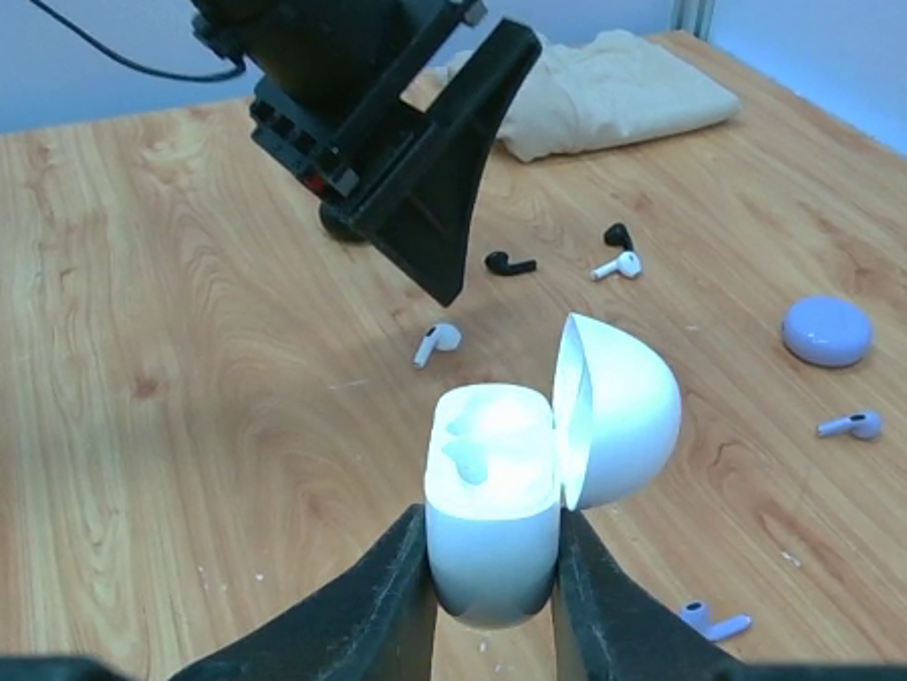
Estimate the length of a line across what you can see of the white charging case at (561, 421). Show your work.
True size ≈ 4.7 cm
Opposite edges: (432, 571), (634, 338)
Size in the image = √((634 − 432)² + (571 − 338)²) = 308 px
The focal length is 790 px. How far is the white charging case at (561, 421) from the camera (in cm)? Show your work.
Depth = focal length × true size / size in the image = 790 × 4.7 / 308 = 12.1 cm
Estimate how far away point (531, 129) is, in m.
0.581
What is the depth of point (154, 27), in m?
0.628
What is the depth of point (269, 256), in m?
0.498
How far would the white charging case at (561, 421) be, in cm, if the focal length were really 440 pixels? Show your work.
Depth = focal length × true size / size in the image = 440 × 4.7 / 308 = 6.7 cm
